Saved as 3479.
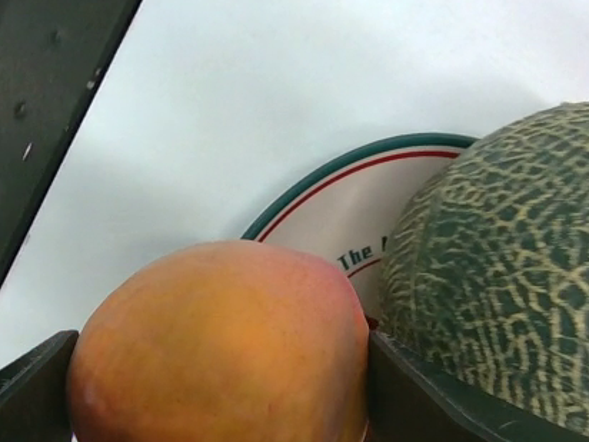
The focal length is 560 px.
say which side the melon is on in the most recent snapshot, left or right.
right

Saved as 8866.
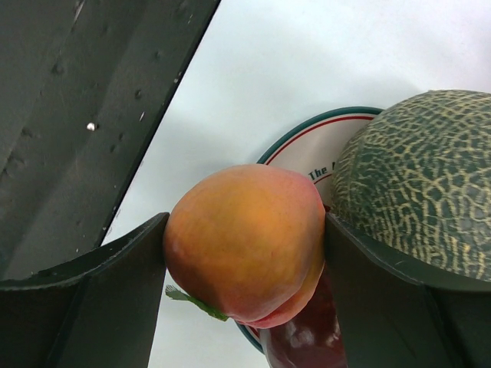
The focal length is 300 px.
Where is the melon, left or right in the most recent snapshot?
right

